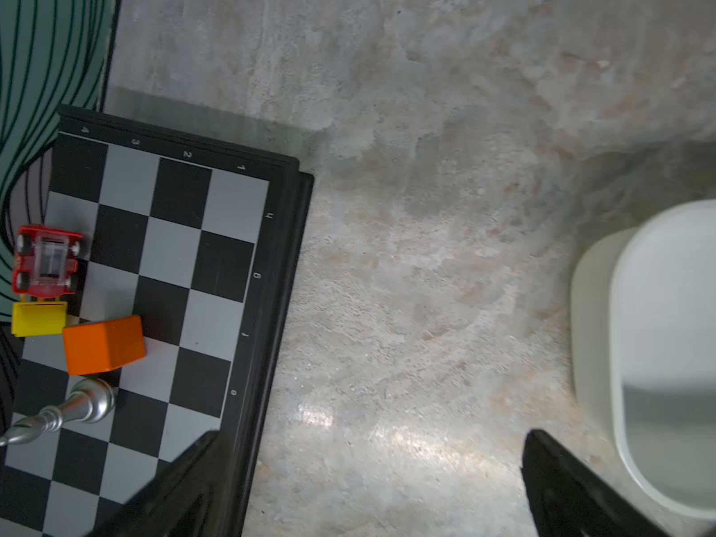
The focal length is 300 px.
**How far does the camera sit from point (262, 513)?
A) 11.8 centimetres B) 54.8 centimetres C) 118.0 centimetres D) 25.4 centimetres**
D)

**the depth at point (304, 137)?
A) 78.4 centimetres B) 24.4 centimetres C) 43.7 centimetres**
B)

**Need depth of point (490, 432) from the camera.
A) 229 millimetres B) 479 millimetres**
A)

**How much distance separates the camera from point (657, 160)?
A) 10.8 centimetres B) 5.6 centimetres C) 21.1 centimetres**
C)

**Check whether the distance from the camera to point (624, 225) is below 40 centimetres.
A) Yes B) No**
A)

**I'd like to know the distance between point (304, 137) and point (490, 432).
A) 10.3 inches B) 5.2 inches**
A)

